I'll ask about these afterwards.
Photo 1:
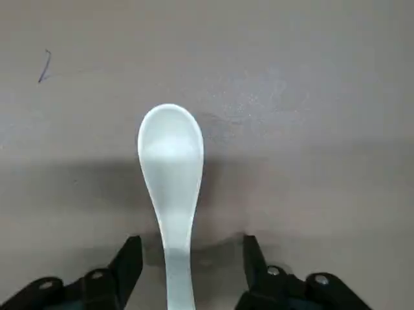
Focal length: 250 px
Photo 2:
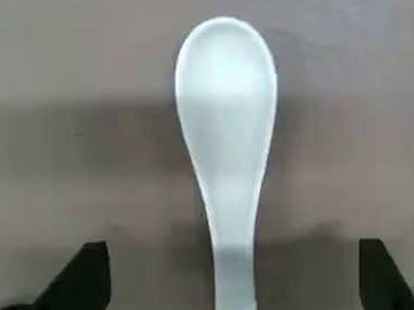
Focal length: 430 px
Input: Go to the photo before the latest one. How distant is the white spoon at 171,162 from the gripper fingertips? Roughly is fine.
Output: 2 inches.
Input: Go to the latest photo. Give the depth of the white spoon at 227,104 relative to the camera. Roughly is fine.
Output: Roughly 6 inches.
